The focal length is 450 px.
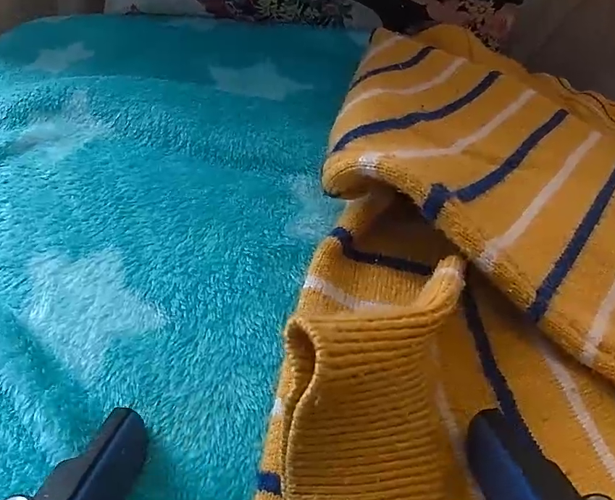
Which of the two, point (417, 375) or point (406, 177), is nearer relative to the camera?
point (417, 375)

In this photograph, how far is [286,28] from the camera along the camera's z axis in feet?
0.952

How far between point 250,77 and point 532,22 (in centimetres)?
24.8

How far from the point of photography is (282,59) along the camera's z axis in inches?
10.23

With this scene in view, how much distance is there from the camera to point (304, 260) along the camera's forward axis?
0.156 meters

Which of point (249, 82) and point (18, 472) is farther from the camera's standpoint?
point (249, 82)

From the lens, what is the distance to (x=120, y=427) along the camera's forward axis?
0.094m

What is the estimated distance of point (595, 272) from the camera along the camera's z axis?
0.417 ft

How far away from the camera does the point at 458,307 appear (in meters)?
0.129

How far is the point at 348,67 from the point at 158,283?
0.187 metres

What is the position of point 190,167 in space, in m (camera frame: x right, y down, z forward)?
(-0.051, -0.036, 0.186)

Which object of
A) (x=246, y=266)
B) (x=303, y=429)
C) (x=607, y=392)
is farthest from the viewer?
(x=246, y=266)

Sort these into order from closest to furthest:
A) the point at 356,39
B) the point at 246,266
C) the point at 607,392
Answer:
1. the point at 607,392
2. the point at 246,266
3. the point at 356,39

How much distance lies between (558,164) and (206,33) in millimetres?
243

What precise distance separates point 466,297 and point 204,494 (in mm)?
95

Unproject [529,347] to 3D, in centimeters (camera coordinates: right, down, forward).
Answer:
(6.8, 2.9, 12.2)

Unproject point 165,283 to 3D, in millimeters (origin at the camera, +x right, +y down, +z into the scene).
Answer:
(-48, 11, 144)

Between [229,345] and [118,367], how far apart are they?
0.035m

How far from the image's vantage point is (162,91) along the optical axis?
0.210m

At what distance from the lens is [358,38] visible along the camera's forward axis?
283 mm

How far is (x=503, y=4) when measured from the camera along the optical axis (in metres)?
0.263

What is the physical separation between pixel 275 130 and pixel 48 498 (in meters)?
0.173

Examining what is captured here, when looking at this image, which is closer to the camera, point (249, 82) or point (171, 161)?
point (171, 161)
